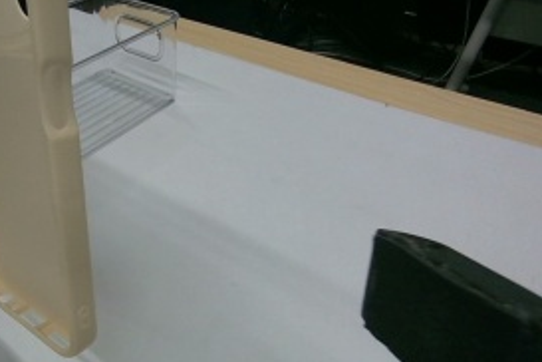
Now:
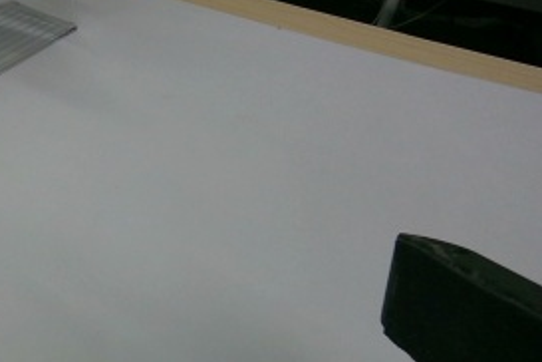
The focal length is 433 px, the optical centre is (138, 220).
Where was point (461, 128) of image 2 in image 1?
out of view
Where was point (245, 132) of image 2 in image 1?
[366, 226]
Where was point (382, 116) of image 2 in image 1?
[522, 214]
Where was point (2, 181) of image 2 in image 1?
[114, 269]
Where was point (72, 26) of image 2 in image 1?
[169, 98]
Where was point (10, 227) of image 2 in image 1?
[126, 324]
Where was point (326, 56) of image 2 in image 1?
[444, 140]
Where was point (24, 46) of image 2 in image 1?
[125, 118]
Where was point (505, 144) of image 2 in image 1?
out of view
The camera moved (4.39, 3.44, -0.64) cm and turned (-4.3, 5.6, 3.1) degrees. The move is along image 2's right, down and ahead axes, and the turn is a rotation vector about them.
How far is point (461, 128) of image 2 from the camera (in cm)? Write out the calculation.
In image 1: out of view, so can't triangulate
Depth: about 28.2 cm
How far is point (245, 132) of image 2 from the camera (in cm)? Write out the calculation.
In image 1: (366, 226)
Lens distortion: small
With the camera's turn undone = (366, 226) rotated by (4.3, -5.6, -3.1) degrees = (314, 183)
Disparity in x = 314 - 245 = 69 px
Pixels from centre = 314 - 138 = 176 px
Depth = (focal length * move right - pixels from centre * move ahead) / disparity = (433 * 4.39 - 176 * (-0.64)) / 69 = (1900.87 - (-112.64)) / 69 = 2013.51 / 69 = 29.2 cm
